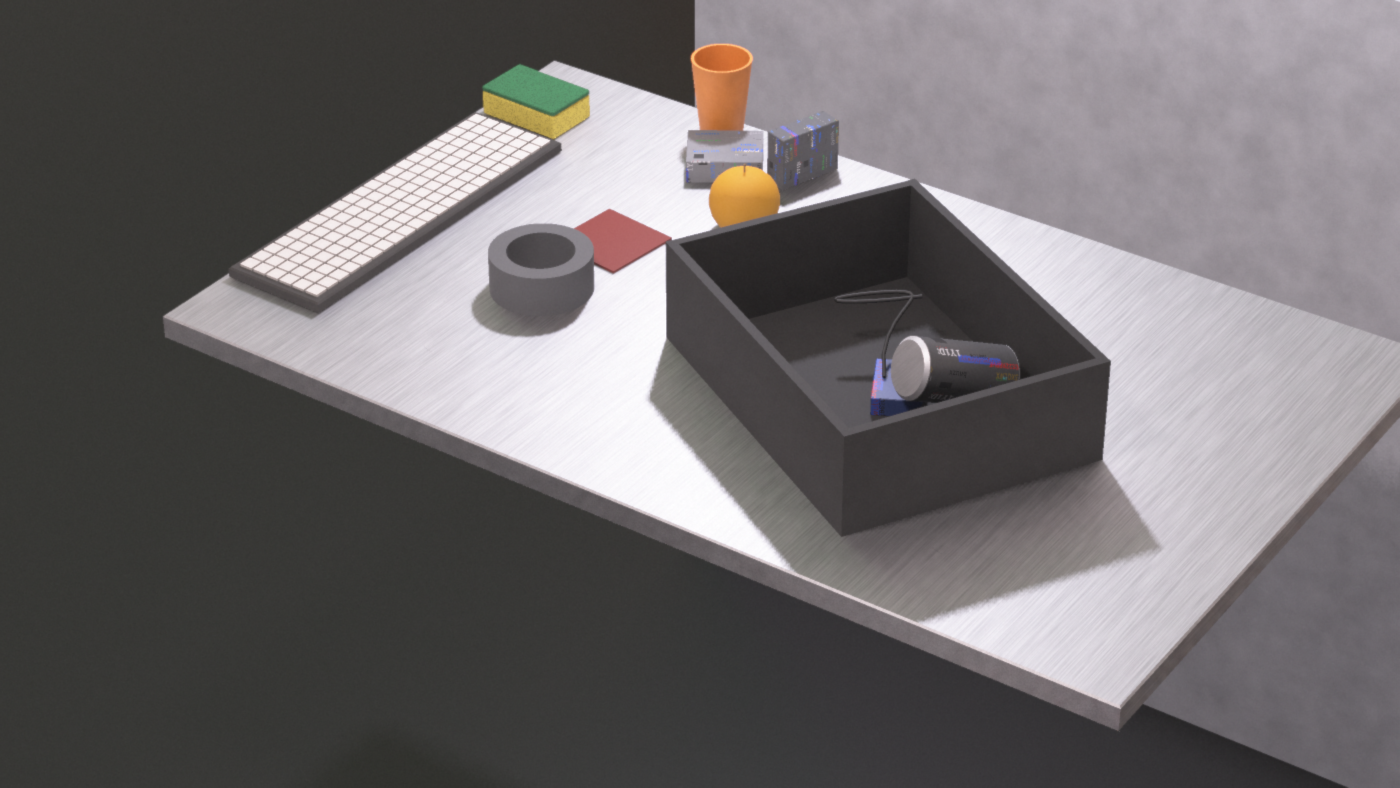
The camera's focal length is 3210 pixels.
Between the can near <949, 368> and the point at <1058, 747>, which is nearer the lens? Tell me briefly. The can near <949, 368> is nearer.
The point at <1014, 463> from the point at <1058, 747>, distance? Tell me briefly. 1.16 m or so.
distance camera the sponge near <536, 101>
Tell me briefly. It's roughly 3.80 m from the lens.
